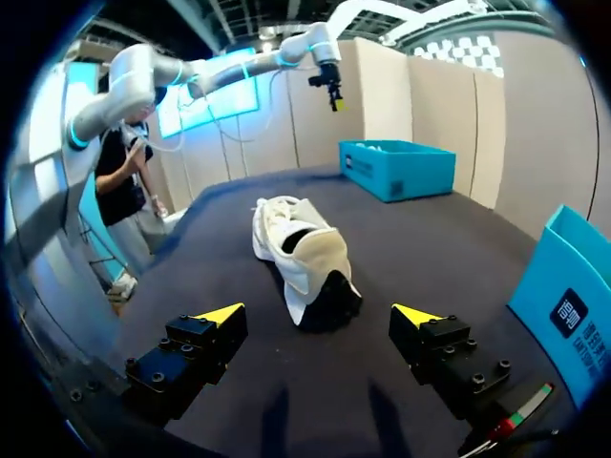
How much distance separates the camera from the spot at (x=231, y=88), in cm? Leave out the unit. 127.2
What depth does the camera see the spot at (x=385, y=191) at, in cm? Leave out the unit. 52.5
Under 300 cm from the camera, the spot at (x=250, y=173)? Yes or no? yes
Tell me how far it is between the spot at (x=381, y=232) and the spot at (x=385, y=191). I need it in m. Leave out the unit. 0.170
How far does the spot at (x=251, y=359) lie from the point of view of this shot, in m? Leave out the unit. 0.193
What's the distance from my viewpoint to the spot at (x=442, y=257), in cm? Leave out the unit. 31.8
